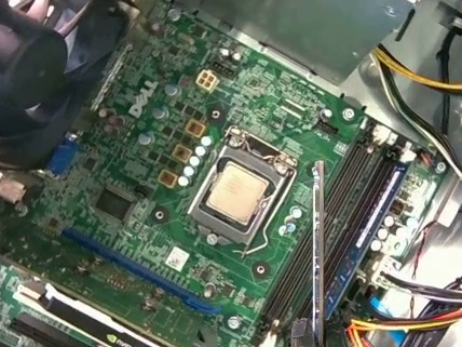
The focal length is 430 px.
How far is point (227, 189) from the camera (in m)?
0.276
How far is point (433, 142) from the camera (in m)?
0.284
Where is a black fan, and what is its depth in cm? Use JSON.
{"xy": [36, 29], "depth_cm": 16.8}
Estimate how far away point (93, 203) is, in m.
0.276
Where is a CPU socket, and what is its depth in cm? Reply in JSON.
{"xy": [248, 177], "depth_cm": 27.6}
